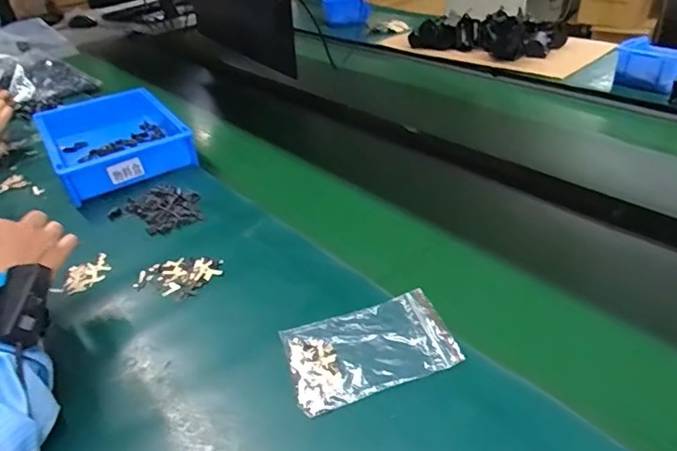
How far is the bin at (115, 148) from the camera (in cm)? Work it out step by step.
Opposite edges: (54, 171), (185, 123)
Real size ~ 22.5 cm
Size in the image = sqrt((185 - 54)**2 + (171 - 123)**2) = 140 px
Focal length ~ 500 px
Distance from the camera = focal length * real size / size in the image = 500 * 22.5 / 140 = 80.4 cm
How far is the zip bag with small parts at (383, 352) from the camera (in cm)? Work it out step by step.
Opposite edges: (292, 378), (446, 326)
Real size ~ 15.8 cm
Size in the image = sqrt((446 - 292)**2 + (378 - 326)**2) = 163 px
Distance from the camera = focal length * real size / size in the image = 500 * 15.8 / 163 = 48.5 cm
